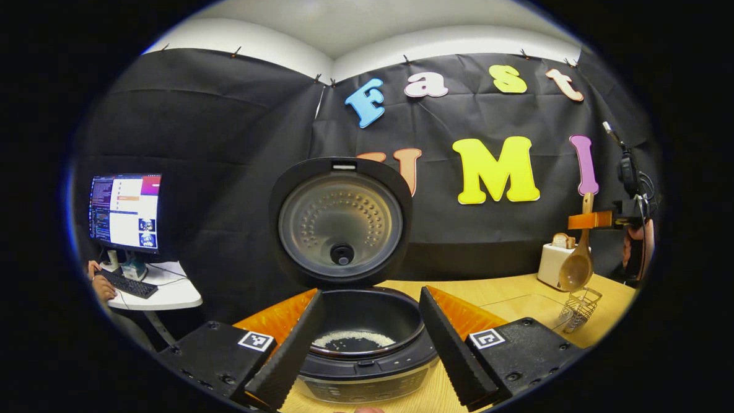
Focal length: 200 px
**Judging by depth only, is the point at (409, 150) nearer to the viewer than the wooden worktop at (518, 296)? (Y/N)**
N.

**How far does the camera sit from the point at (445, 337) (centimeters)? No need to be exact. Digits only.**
7

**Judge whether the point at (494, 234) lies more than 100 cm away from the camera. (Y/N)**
N.

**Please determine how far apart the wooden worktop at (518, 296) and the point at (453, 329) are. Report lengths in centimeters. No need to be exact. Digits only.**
59

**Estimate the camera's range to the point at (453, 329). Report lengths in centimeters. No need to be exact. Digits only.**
7

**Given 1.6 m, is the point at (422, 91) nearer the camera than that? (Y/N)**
Y.

